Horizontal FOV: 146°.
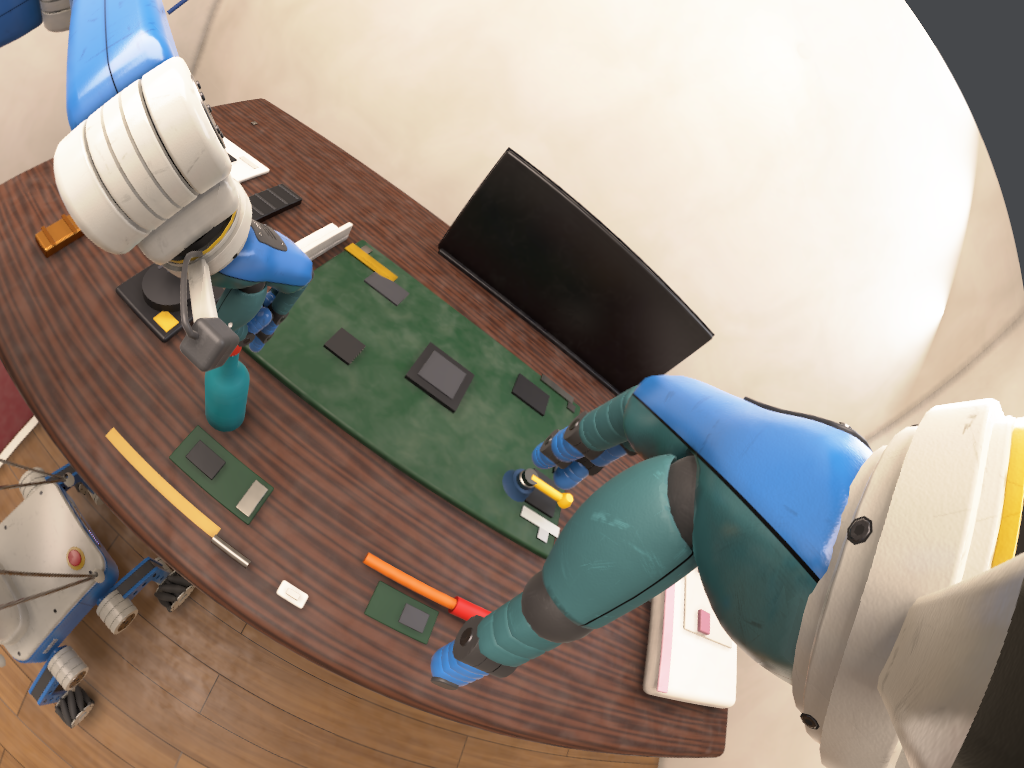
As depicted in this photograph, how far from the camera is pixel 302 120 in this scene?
117.6cm

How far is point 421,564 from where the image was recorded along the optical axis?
0.49m

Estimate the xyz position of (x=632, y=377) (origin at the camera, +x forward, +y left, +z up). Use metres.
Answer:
(1.009, -0.312, 0.017)

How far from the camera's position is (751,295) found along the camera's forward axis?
3.978ft

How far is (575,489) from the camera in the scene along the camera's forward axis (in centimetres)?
75.0

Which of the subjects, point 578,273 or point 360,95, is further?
point 360,95

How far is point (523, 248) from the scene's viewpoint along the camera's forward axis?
2.857ft

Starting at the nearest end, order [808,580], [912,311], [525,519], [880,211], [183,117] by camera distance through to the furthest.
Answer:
[808,580] → [183,117] → [525,519] → [880,211] → [912,311]

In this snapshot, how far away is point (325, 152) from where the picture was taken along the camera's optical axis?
88.0 centimetres

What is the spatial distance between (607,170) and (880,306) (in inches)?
45.67

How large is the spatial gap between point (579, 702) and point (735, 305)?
129.0 centimetres

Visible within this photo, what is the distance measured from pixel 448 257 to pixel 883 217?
144.6 cm

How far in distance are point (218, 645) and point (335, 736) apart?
1.326 ft

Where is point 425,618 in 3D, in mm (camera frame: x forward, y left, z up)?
(439, 109, -295)

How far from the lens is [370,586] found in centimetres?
43.0

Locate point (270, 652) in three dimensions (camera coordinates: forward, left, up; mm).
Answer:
(780, 656, -729)

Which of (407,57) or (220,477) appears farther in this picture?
(407,57)

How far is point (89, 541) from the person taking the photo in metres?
0.43

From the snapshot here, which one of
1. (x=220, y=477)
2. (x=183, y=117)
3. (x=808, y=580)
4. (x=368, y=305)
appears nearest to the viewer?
(x=808, y=580)

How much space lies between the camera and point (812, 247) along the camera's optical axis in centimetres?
103.6

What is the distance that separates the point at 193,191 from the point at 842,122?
1511 millimetres

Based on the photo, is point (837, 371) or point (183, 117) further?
point (837, 371)

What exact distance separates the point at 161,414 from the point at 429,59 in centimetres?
125.8
